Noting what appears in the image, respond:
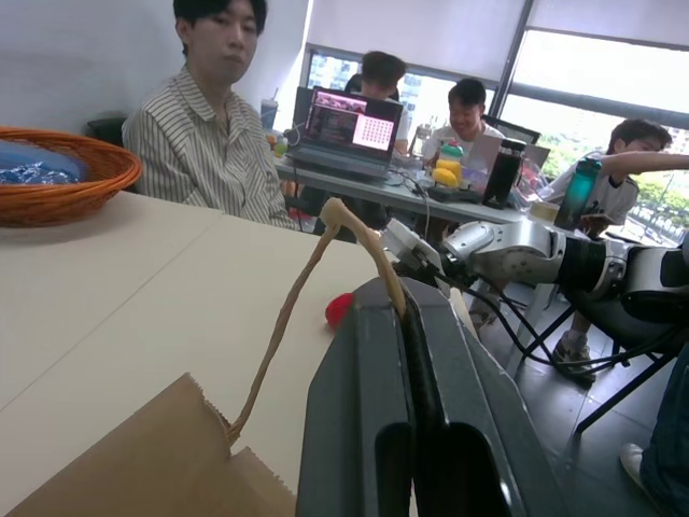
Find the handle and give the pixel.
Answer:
(337, 212)

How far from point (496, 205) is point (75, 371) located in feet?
3.685

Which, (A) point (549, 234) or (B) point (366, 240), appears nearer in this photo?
(B) point (366, 240)

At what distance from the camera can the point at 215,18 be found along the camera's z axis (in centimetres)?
88.2

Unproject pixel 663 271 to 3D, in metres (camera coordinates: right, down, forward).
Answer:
(0.299, 0.012, 0.395)

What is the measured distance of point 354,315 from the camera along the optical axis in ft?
0.244

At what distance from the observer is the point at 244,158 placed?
100.4 centimetres

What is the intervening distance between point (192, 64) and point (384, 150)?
0.663 meters

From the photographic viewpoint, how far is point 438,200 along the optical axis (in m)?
1.192

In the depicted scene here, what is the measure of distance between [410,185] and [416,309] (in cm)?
125.3

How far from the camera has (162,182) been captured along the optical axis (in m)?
0.934

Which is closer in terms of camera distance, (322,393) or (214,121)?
(322,393)

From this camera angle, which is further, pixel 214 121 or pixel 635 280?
pixel 214 121

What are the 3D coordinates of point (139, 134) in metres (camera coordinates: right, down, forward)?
(-0.439, -0.269, 0.911)

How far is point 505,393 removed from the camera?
0.205ft

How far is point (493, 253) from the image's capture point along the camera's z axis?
0.458 m

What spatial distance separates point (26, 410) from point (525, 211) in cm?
124.1

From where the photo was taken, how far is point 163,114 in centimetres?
90.3

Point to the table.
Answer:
[199,280]
